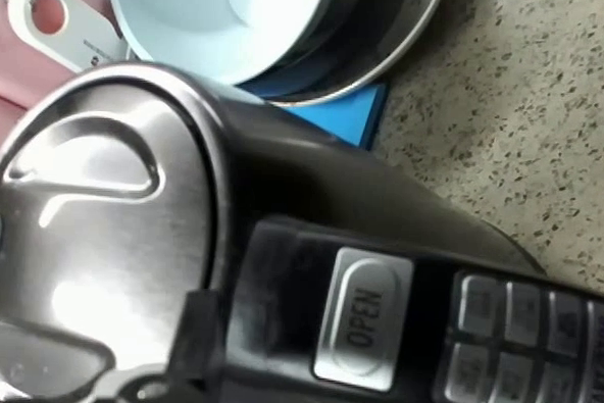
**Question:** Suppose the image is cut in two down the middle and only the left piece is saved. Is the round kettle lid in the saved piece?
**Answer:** yes

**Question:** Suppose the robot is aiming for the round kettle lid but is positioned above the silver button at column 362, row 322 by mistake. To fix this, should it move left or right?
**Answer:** left

